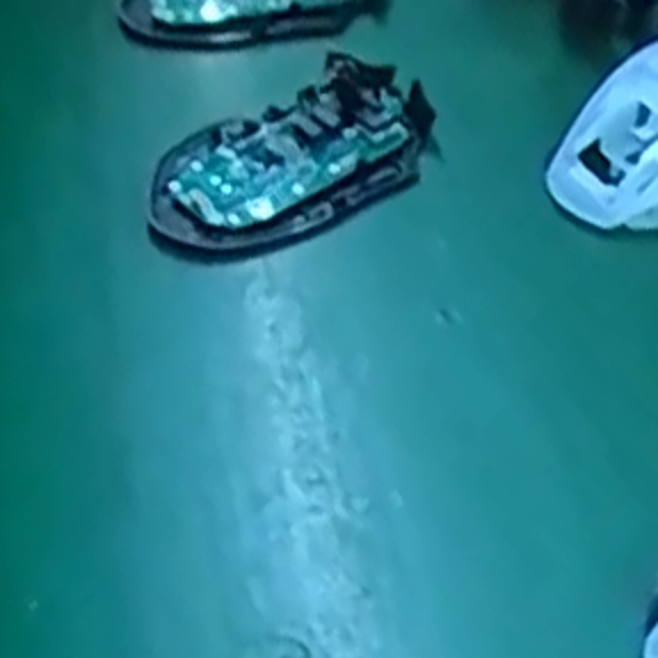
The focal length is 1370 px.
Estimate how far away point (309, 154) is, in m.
0.504
